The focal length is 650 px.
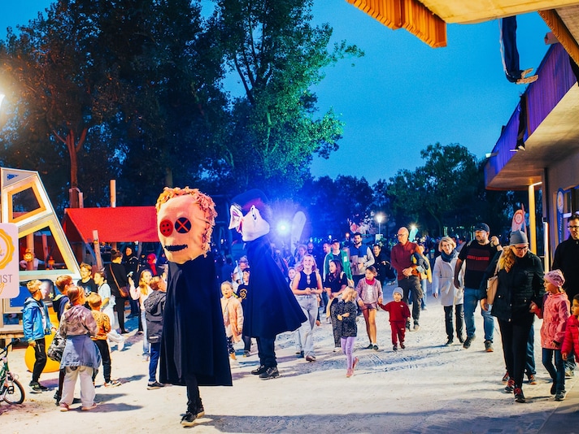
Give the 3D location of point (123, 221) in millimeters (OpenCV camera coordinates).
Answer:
(-4989, 134, 19438)

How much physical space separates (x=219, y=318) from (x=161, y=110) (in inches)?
995

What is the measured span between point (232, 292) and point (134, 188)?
2937 cm

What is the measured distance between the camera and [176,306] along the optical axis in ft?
23.5

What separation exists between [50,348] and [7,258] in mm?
1291

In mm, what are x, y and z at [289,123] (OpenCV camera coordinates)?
(20, -4771, 32970)

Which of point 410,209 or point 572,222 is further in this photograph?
point 410,209

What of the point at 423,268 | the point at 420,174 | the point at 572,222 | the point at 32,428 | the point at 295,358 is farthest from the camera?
the point at 420,174

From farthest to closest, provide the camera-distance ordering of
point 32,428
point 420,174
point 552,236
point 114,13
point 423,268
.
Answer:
point 420,174 > point 114,13 > point 552,236 > point 423,268 > point 32,428

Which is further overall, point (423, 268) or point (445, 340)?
point (423, 268)

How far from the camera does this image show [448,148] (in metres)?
72.1

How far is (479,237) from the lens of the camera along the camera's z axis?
34.0 feet

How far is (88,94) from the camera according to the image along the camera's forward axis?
30067 millimetres

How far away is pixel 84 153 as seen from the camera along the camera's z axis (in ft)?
114

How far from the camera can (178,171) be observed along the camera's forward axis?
112 ft

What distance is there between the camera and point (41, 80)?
2865 cm

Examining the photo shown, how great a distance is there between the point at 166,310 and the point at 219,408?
4.51 ft

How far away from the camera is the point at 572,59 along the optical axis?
741 centimetres

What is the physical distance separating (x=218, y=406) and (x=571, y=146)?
9.97m

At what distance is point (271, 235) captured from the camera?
10.2 m

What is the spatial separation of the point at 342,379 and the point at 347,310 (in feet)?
3.68

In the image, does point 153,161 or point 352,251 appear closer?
point 352,251

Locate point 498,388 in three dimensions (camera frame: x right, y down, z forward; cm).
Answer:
(252, 208, 786)
